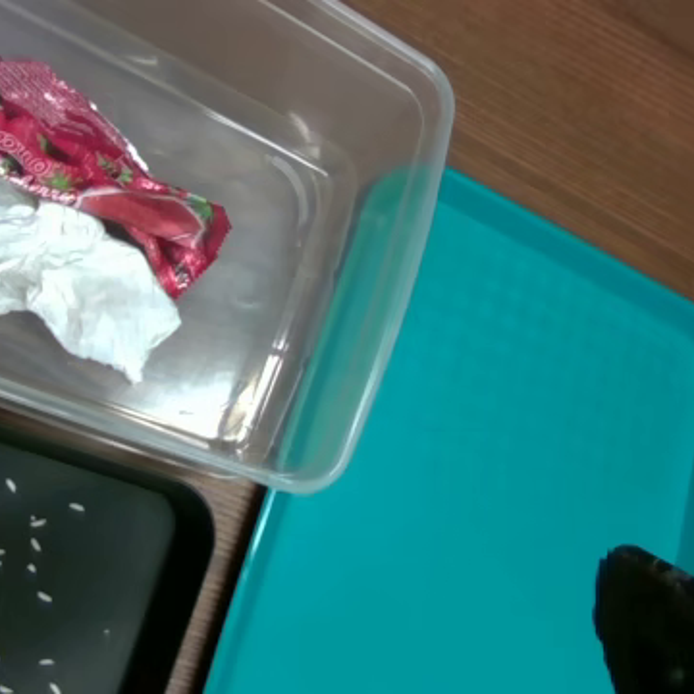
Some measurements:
In which lateral direction, left or right, does the red wrapper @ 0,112 sit relative to the gripper?
Answer:
left
Can you tell me the distance from the gripper's fingers to the white napkin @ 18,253?
Answer:
around 211 millimetres
The shallow black rectangular plastic tray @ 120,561, left of the hand or right of it?
Answer:
left
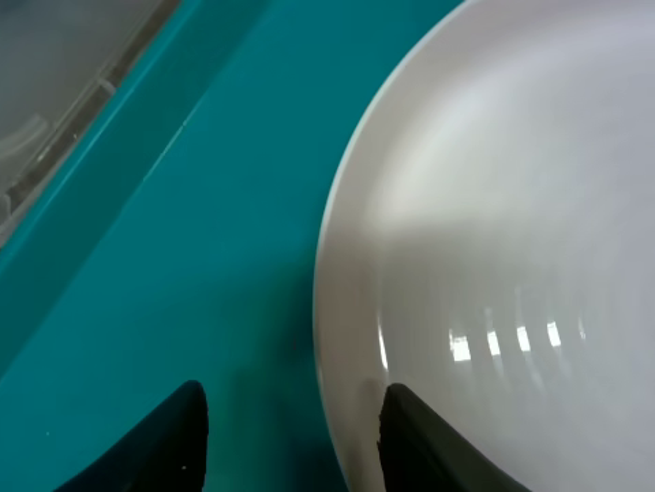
In which lateral direction, left or right, does the plate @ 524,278 sit relative to the gripper?
Answer:
right
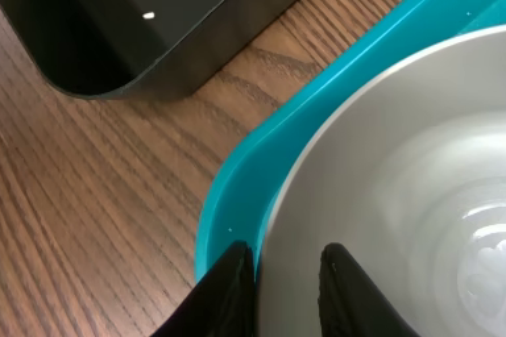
In which lateral direction, left or right, does the shallow black rectangular plastic tray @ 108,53 sit relative to the gripper?
Answer:
left
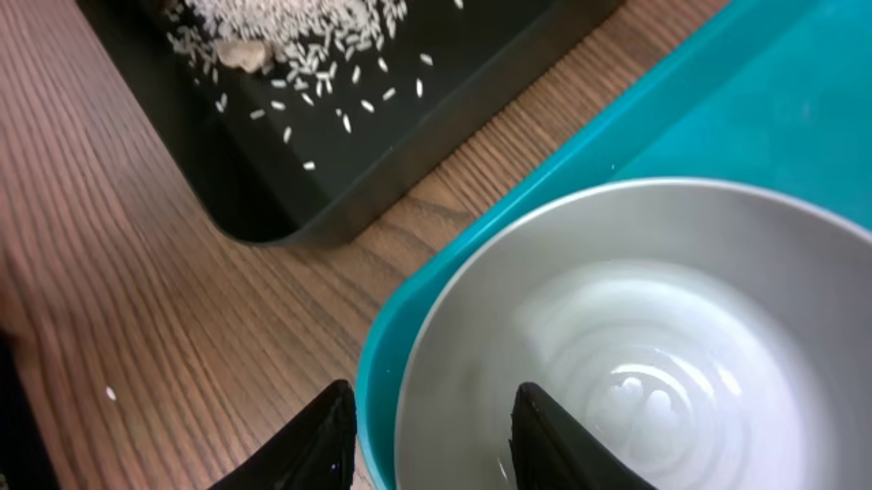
In which lateral direction, left or right, does the shallow black rectangular plastic tray @ 525,42 sit relative to the gripper?
Answer:
right
